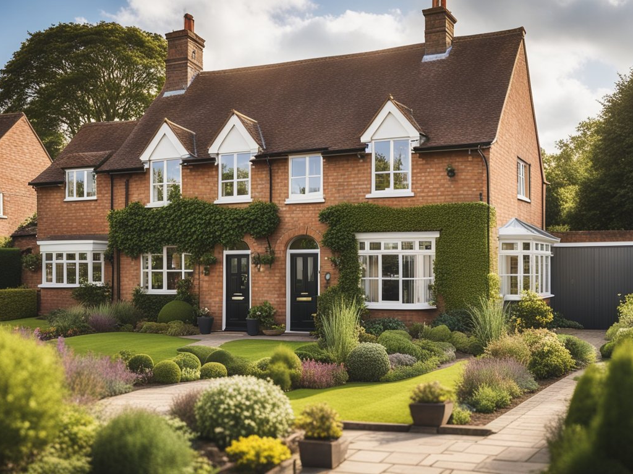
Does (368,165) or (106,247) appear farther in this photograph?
(106,247)

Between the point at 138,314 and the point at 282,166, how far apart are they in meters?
7.20

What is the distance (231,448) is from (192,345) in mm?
10973

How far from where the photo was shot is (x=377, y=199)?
21029 millimetres

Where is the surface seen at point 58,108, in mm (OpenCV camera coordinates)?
(-15974, -7941, 42319)

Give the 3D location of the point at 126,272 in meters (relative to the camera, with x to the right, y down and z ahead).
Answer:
(-6.88, 1.29, 24.73)

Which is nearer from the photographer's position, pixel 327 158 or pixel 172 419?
pixel 172 419

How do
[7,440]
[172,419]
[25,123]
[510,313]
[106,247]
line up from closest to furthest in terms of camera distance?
1. [7,440]
2. [172,419]
3. [510,313]
4. [106,247]
5. [25,123]

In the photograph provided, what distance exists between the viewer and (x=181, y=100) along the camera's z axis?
2698 cm

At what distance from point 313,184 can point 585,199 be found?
17810 millimetres

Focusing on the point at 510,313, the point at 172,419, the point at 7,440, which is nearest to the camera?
the point at 7,440

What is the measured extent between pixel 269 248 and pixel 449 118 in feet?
23.0

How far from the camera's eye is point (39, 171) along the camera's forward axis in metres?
38.8

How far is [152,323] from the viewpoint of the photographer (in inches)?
873

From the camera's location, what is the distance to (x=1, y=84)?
143 feet

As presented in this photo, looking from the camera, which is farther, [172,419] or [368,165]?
[368,165]

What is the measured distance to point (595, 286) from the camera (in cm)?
2351

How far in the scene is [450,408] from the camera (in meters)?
9.40

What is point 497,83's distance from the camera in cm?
2140

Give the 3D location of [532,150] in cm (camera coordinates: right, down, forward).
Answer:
(801, -320, 2517)

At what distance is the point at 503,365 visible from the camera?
39.5 feet

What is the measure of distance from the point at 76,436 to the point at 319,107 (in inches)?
718

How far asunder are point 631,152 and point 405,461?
2856 cm
